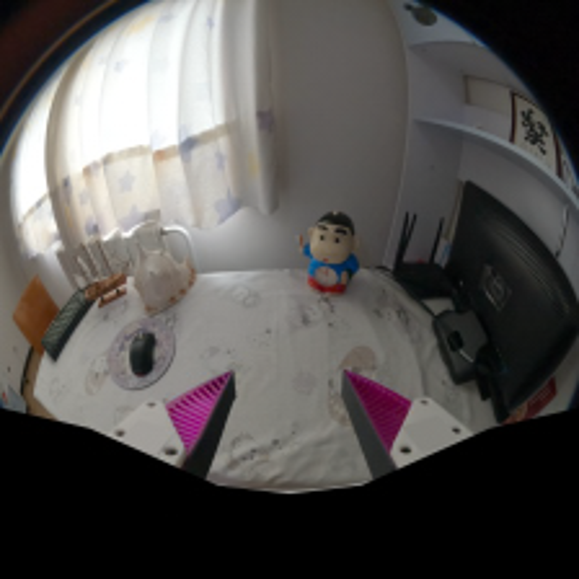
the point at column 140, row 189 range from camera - 68.8 centimeters
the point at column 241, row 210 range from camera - 85.4 centimeters
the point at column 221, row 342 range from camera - 52.0 centimeters
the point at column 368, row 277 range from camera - 69.8 centimeters
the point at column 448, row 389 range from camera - 40.2 centimeters
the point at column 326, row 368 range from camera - 47.3 centimeters
